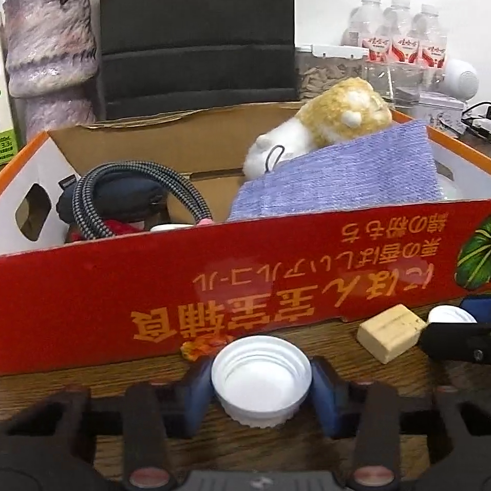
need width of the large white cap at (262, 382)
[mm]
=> It's about 39 mm across.
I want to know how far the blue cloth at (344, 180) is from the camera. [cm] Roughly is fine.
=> Roughly 25 cm.
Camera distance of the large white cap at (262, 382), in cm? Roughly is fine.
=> It's 15 cm away.
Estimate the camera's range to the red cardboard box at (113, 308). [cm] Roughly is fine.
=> It's about 15 cm away.
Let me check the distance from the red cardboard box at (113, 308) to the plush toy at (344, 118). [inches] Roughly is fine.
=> My estimate is 8 in.
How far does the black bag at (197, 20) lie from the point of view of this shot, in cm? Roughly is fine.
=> The depth is 41 cm.
